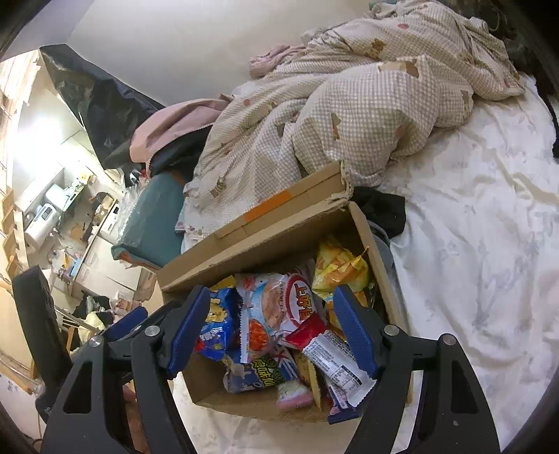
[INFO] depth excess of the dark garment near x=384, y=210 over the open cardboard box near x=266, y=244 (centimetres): 8
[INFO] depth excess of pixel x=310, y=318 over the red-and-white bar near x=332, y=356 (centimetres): 5
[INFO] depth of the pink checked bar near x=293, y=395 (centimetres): 19
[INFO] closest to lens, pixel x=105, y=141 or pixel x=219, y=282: pixel x=219, y=282
